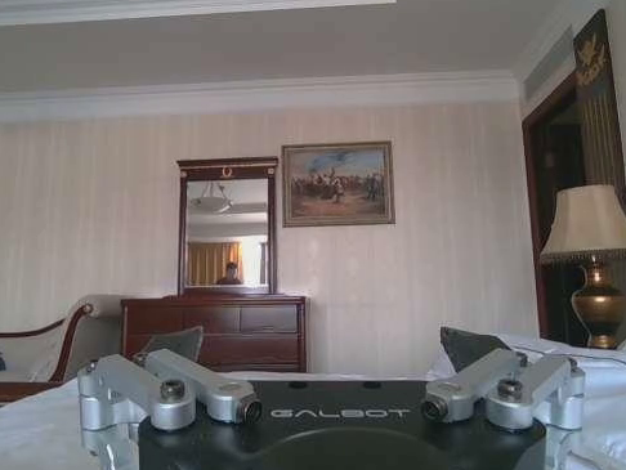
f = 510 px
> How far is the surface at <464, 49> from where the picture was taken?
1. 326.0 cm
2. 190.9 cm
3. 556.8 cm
1
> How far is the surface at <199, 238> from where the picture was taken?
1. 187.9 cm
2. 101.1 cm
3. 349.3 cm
3
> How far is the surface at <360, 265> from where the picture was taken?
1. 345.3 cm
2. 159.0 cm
1
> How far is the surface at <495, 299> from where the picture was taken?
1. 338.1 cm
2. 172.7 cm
1
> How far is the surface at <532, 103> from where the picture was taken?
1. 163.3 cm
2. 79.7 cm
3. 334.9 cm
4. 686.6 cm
3
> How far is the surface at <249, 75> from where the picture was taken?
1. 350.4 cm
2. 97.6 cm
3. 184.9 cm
1
